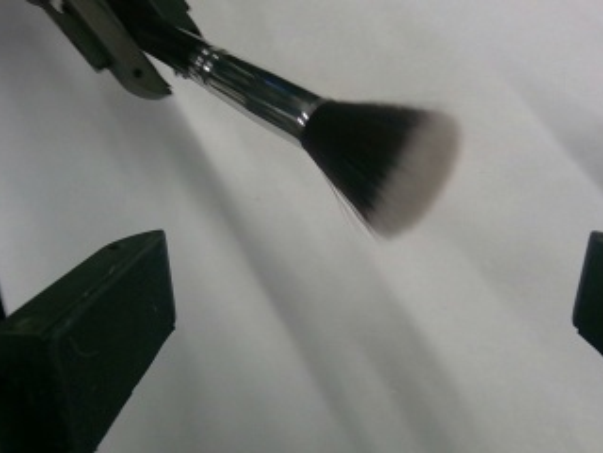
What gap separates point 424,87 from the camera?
0.204 metres

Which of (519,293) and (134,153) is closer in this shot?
(519,293)

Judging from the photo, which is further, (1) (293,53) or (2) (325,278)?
(1) (293,53)

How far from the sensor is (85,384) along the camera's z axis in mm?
63

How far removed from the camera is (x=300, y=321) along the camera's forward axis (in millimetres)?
173

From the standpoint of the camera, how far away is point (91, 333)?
0.064 m

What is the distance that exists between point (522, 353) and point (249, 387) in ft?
0.368

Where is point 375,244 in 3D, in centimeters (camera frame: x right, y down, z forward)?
(3.3, 0.8, 18.1)

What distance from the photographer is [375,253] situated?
17.9 cm

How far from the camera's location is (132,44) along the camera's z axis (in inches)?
5.27

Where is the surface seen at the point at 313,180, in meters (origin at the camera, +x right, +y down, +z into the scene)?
(0.006, -0.022, 0.193)

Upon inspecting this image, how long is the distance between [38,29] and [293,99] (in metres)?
0.207

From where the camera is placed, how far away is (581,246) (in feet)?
0.564

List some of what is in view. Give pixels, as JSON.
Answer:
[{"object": "shiny metal ring", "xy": [257, 89]}]

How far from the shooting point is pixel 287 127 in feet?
0.347

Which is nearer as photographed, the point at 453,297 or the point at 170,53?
the point at 170,53

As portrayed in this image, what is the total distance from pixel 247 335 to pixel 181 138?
10.1 cm

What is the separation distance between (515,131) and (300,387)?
0.510 ft
